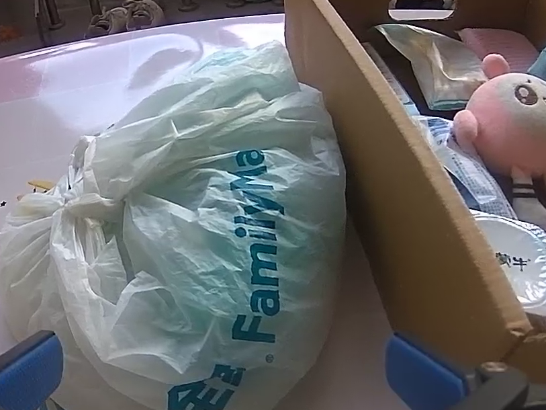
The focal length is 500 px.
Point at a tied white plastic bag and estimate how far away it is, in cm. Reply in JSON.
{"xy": [180, 262], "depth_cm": 23.8}
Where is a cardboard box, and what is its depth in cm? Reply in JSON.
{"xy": [441, 283], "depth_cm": 21.1}
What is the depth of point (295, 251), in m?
0.253
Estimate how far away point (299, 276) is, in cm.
25.0
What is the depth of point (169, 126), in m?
0.271
